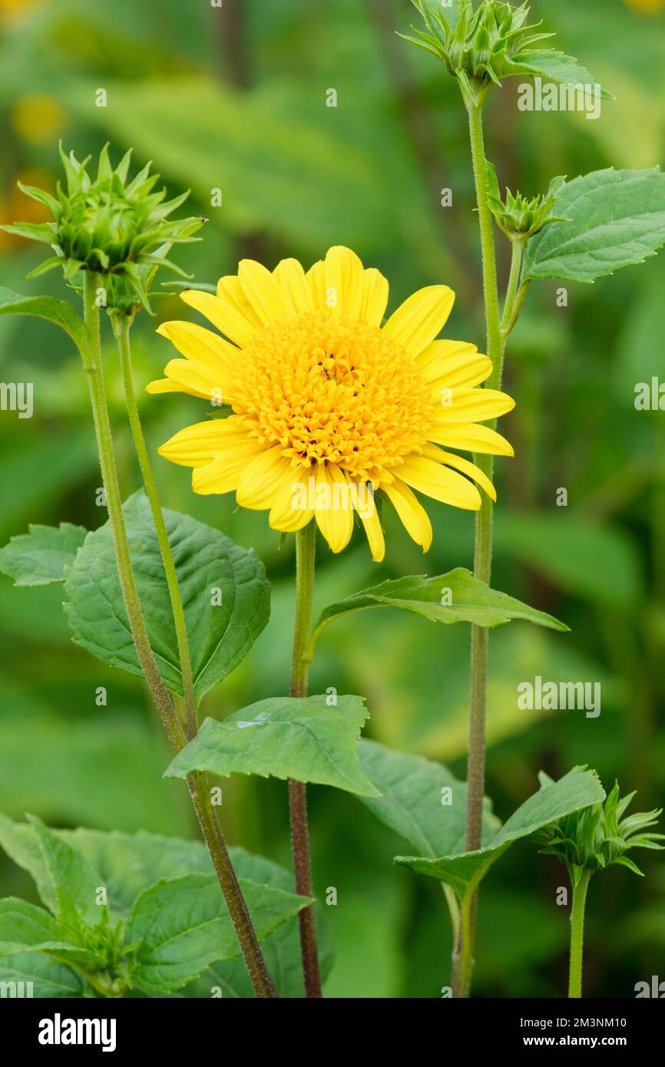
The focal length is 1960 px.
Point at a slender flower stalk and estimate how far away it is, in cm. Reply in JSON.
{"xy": [478, 560], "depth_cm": 43.1}
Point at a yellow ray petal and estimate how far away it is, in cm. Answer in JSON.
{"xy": [333, 506], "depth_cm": 41.0}
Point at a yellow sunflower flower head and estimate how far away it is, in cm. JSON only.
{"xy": [330, 398], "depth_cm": 42.3}
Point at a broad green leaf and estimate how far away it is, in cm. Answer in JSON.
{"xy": [442, 601], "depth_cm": 41.3}
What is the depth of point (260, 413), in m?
0.422
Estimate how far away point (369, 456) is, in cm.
42.3
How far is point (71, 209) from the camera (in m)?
0.384
